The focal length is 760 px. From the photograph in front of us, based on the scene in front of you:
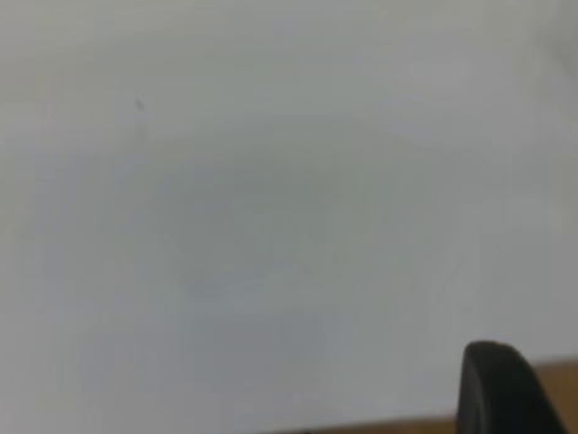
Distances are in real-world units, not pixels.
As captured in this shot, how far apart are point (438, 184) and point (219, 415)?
0.213 meters

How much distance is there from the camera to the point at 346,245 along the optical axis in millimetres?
512

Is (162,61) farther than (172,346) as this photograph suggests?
Yes

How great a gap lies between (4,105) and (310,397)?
0.302 metres

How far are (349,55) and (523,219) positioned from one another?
0.171 m

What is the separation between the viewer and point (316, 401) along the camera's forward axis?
479mm

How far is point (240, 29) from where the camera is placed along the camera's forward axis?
1.862 feet

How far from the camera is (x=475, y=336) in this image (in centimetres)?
49.0

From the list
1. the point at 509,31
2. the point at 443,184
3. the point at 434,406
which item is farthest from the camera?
the point at 509,31

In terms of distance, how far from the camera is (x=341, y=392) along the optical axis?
1.577ft

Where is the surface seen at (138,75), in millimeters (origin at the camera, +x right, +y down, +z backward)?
(-110, -104, -558)

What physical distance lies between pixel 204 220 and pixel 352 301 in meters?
0.115

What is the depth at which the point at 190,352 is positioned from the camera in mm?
492

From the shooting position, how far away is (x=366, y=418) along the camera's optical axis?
1.559ft

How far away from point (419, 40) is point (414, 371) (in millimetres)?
240

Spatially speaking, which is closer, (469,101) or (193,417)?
(193,417)

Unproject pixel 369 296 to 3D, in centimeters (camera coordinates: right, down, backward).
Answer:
(5.3, 5.2, -50.0)

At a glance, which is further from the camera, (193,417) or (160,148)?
(160,148)

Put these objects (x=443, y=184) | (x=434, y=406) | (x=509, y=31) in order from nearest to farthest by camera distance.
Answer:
(x=434, y=406) < (x=443, y=184) < (x=509, y=31)

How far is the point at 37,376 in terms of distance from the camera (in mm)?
490

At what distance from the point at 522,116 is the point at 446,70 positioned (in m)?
0.063

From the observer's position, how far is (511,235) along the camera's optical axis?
511 millimetres

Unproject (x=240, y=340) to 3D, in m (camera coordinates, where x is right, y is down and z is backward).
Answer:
(-0.032, 0.080, -0.494)
